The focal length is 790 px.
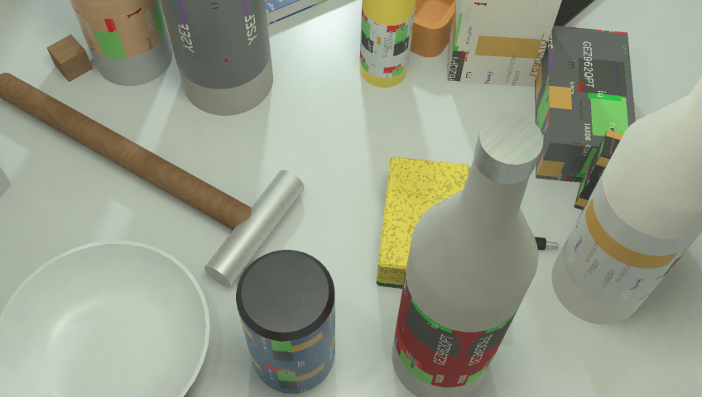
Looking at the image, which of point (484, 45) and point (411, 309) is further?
point (484, 45)

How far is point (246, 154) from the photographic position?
0.724 m

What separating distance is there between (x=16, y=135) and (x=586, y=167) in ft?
1.708

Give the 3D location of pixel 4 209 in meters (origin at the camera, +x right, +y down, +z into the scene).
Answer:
(-0.304, 0.010, 0.690)

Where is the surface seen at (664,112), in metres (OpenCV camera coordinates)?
(0.191, -0.053, 0.480)

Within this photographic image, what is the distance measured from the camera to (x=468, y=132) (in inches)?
29.17

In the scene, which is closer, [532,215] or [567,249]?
[567,249]

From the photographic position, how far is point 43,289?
62.5cm

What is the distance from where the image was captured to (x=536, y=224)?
0.691 metres

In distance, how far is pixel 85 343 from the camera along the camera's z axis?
2.048 feet

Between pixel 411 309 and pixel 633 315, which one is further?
pixel 633 315

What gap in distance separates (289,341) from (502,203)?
0.188 m

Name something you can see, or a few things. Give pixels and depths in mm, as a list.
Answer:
- bottle [468, 266]: 432 mm
- cube [69, 58]: 745 mm
- box [580, 98]: 690 mm
- hammer [169, 179]: 681 mm

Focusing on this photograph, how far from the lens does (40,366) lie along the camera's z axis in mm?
609

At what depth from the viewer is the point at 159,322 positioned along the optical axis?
2.081ft

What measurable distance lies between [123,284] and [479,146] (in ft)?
1.250

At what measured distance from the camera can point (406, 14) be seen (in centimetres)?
68.8

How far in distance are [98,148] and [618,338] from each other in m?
0.474
